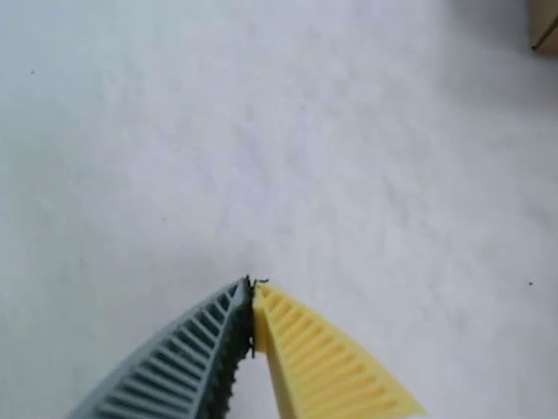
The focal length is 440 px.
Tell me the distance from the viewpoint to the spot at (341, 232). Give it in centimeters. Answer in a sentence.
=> The spot at (341, 232) lies at roughly 17.5 cm from the camera.
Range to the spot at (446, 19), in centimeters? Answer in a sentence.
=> Looking through the camera, the spot at (446, 19) is about 19.4 cm away.
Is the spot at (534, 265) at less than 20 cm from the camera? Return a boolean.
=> True
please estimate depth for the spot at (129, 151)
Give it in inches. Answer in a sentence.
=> Seen from the camera, the spot at (129, 151) lies at a depth of 8.1 in.
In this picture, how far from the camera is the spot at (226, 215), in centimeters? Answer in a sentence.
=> The spot at (226, 215) sits 18.6 cm from the camera.
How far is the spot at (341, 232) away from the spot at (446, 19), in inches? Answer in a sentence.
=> The Euclidean distance from the spot at (341, 232) to the spot at (446, 19) measures 4.1 in.
